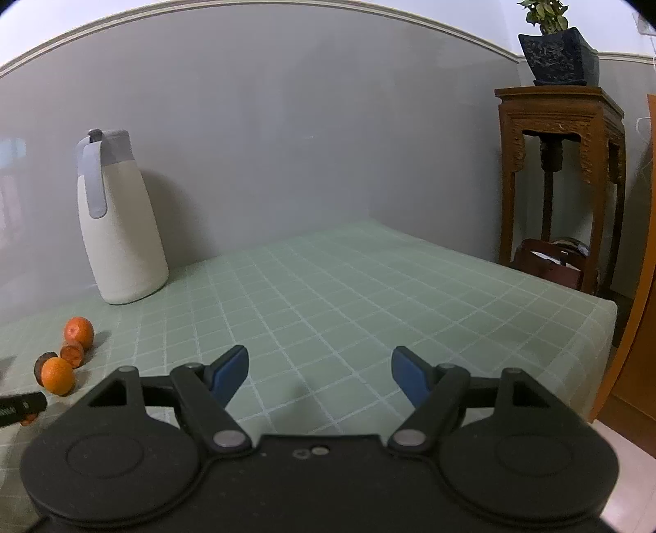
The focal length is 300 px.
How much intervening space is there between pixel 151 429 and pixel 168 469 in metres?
0.01

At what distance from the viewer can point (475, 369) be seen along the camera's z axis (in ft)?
0.64

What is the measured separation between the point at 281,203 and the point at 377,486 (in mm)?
555

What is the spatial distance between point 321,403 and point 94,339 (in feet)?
0.99

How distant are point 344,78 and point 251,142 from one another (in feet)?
0.79

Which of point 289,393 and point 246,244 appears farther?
point 246,244

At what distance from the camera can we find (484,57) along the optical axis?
0.64 meters

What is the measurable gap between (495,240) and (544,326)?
2.485ft

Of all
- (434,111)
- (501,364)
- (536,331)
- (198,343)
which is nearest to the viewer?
(501,364)

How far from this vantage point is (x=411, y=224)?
27.51 inches

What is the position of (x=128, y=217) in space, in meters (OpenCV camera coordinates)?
(-0.268, -0.086, 0.357)

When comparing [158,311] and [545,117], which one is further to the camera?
[545,117]

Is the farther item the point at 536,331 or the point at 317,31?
the point at 317,31

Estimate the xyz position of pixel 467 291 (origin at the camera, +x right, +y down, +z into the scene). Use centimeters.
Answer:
(16.1, 1.3, 30.9)

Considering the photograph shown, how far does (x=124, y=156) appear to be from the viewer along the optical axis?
343 millimetres

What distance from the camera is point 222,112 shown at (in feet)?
1.52

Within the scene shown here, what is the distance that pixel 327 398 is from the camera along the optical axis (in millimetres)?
197

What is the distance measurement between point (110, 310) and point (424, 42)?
88.1 cm

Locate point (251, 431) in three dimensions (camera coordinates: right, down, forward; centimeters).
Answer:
(-4.5, 9.7, 17.5)

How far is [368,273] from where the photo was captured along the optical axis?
389mm

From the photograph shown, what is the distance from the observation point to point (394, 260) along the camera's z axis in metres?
0.42

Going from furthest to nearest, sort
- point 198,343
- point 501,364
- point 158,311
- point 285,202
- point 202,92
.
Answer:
point 285,202 > point 202,92 > point 158,311 > point 198,343 > point 501,364

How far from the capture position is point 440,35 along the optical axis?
1.853 ft
